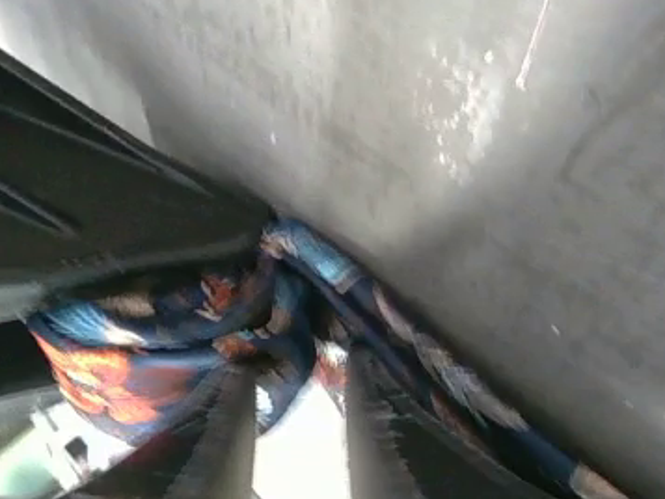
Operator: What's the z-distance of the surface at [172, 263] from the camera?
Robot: roughly 133mm
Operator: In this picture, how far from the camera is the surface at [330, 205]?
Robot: roughly 129mm
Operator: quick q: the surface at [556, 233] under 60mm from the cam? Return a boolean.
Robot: false
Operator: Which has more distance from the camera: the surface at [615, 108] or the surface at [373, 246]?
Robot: the surface at [373, 246]
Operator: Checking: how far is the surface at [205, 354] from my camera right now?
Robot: roughly 137mm
